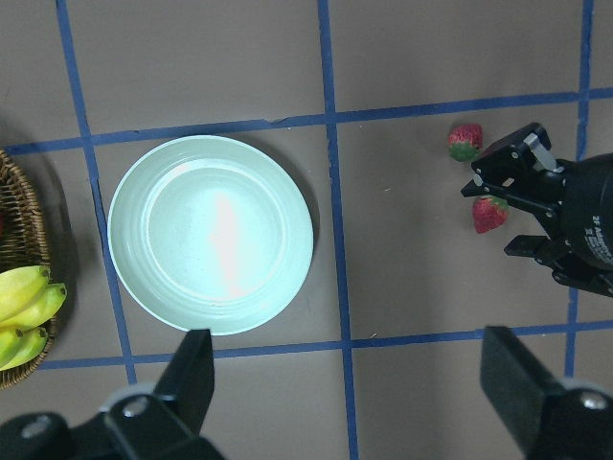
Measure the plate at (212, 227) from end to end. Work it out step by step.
Real size: about 19.7 cm
Edges: (108, 235), (312, 235)
Apparent size = 312 - 108 = 204 px
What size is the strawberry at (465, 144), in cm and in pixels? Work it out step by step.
Real size: about 3.3 cm
Edges: (465, 125), (465, 161)
Apparent size = 161 - 125 = 36 px
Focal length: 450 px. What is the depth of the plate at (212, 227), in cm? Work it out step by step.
Depth = focal length * real size / apparent size = 450 * 19.7 / 204 = 43.5 cm
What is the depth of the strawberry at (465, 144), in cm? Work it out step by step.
Depth = focal length * real size / apparent size = 450 * 3.3 / 36 = 41.2 cm
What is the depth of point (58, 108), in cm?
42.8
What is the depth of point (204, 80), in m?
0.420
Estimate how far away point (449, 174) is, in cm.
43.8
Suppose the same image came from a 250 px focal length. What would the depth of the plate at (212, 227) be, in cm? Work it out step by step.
Depth = focal length * real size / apparent size = 250 * 19.7 / 204 = 24.1 cm
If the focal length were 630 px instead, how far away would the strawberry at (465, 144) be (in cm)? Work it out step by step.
Depth = focal length * real size / apparent size = 630 * 3.3 / 36 = 57.8 cm
